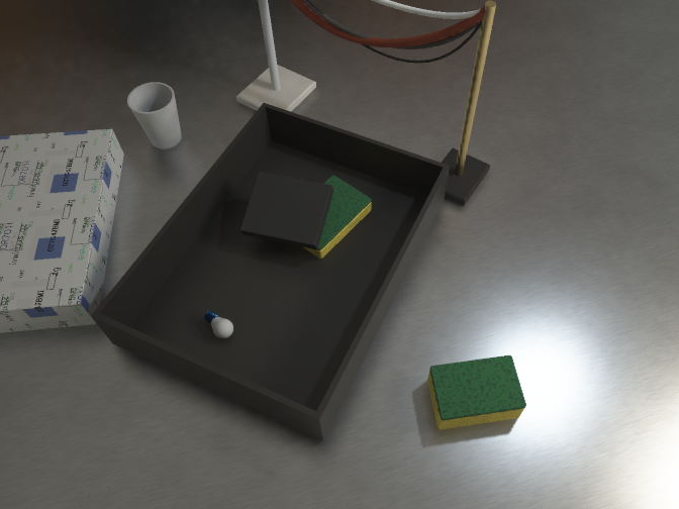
Query: Work out how far the bulb at 219,325 is from the cup at 159,121. In inches, please.
Result: 13.7 in
Query: Work out how far the sponge at 475,392 is from the spot at 514,156. In inches, please.
Result: 16.8 in
Query: Work out how far the spot at 604,47 is from the box at 27,234. In inches, please.
Result: 39.5 in
Query: Work out how far the spot at 609,248 is from the spot at 560,130. In inches, please.
Result: 9.4 in
Query: Work out how far the spot at 19,110 is from the spot at 623,157. In inches, please.
Result: 38.9 in
